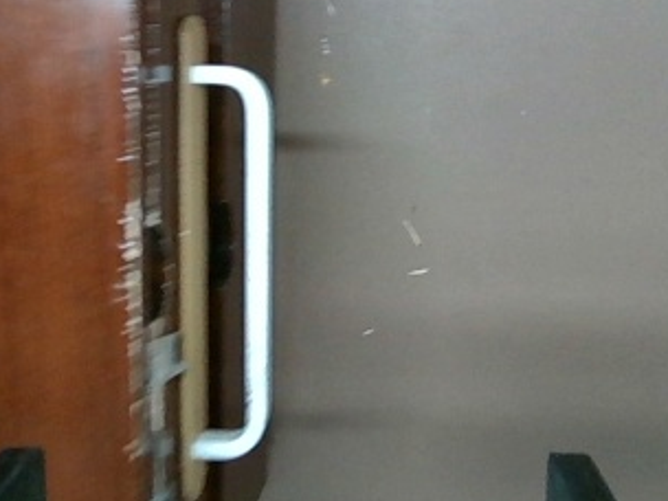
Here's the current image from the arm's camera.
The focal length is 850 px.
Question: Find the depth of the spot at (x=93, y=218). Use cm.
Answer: 30.5 centimetres

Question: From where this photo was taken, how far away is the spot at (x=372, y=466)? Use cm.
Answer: 53.5 centimetres

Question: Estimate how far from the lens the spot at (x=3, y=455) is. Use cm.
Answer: 15.0 centimetres

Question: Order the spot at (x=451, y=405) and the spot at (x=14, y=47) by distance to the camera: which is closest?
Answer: the spot at (x=14, y=47)

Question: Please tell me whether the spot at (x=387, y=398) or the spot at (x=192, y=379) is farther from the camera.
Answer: the spot at (x=387, y=398)

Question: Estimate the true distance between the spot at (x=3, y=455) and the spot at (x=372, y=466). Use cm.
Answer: 40.5 centimetres

